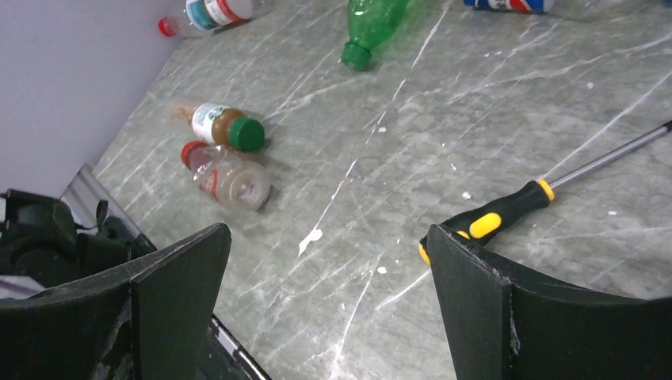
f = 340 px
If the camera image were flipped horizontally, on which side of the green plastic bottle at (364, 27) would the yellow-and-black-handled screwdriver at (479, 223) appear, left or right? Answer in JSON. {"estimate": "left"}
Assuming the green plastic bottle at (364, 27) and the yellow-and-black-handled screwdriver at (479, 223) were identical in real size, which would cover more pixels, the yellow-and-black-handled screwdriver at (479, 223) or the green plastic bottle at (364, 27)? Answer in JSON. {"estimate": "the yellow-and-black-handled screwdriver"}
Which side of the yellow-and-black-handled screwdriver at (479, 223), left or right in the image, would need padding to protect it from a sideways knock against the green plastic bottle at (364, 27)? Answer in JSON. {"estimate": "left"}
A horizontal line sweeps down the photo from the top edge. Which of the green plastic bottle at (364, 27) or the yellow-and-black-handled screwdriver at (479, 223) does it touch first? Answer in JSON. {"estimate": "the green plastic bottle"}
